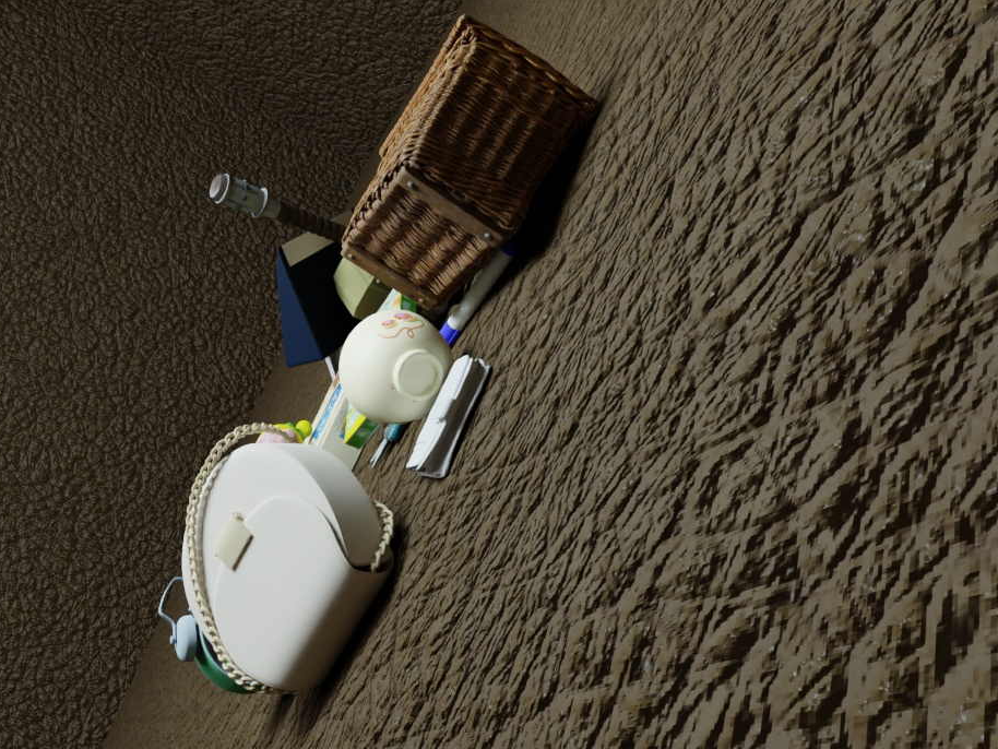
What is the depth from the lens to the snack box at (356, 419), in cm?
118.6
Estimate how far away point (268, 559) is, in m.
0.909
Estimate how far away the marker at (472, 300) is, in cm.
105.9
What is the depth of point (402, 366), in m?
0.950
